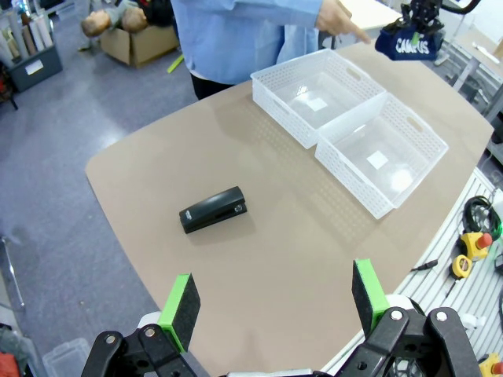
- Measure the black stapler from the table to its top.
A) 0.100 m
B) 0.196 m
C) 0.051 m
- C) 0.051 m
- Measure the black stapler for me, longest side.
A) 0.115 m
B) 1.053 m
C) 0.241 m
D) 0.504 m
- A) 0.115 m
